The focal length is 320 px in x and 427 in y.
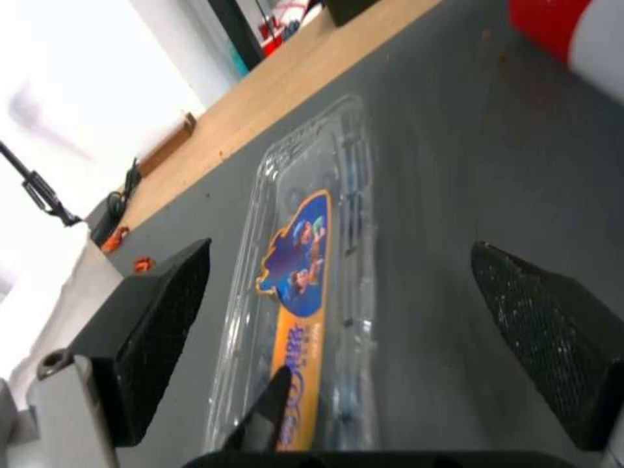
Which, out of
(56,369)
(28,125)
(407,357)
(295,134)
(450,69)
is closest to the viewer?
(56,369)

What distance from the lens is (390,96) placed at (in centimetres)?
29.4

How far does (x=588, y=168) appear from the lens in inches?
6.32

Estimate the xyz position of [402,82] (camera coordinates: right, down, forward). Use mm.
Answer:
(84, -108, 295)

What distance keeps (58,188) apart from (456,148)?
944 mm

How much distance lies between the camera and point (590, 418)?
0.071 m

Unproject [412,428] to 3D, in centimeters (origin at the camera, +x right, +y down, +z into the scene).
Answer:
(4.8, 6.8, 14.9)

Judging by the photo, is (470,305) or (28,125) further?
(28,125)

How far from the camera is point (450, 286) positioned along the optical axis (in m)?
0.172

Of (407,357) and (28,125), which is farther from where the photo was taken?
(28,125)

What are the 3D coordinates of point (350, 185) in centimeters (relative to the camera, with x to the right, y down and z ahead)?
(3.2, -3.1, 26.1)

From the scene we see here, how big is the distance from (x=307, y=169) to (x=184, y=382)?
179 millimetres

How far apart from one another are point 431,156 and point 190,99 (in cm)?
56.6

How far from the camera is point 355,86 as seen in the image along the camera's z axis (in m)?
0.342

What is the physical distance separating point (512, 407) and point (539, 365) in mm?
58

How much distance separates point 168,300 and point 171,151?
0.645m

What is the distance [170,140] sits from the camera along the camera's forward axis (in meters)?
0.644

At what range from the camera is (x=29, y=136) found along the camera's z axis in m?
0.712

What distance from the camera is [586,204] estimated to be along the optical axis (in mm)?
153

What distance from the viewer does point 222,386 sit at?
234 mm

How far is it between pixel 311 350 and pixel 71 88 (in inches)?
28.44

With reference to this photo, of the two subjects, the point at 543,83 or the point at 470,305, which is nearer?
the point at 470,305

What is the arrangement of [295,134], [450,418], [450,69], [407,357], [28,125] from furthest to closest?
[28,125] > [295,134] > [450,69] > [407,357] > [450,418]
